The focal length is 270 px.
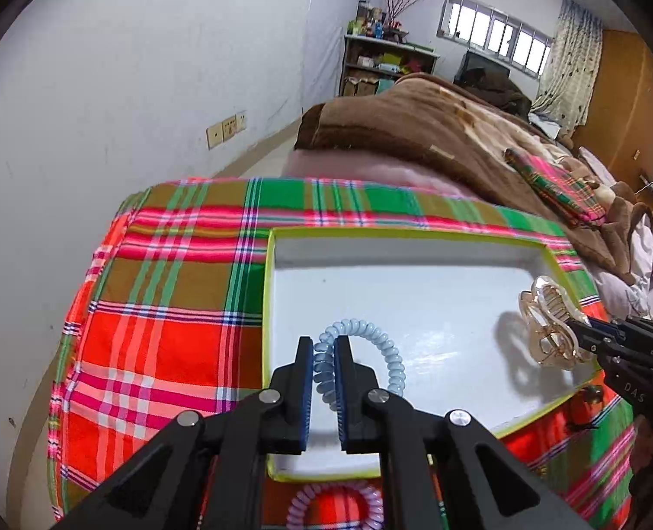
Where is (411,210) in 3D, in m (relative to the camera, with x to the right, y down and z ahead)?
(0.088, -0.057, 0.262)

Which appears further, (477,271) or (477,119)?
(477,119)

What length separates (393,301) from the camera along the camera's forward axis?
0.186 m

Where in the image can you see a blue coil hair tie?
(361, 359)

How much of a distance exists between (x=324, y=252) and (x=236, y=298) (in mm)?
71

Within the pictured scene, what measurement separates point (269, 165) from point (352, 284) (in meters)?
1.193

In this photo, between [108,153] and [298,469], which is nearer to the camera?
[298,469]

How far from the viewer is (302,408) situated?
69 mm

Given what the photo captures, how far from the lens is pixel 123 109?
462mm

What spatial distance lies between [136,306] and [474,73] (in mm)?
2435

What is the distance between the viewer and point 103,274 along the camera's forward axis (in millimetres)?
167

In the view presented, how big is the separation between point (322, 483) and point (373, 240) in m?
0.163

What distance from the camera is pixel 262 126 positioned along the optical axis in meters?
1.162

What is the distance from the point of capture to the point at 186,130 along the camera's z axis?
29.06 inches

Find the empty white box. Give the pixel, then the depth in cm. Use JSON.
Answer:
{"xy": [412, 255], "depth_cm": 20.6}

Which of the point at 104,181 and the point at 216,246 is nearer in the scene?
the point at 216,246

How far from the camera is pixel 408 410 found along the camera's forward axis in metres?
0.065

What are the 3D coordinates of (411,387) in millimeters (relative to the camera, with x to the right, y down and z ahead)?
(52, 75, 145)

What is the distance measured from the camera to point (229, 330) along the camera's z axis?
0.522 feet
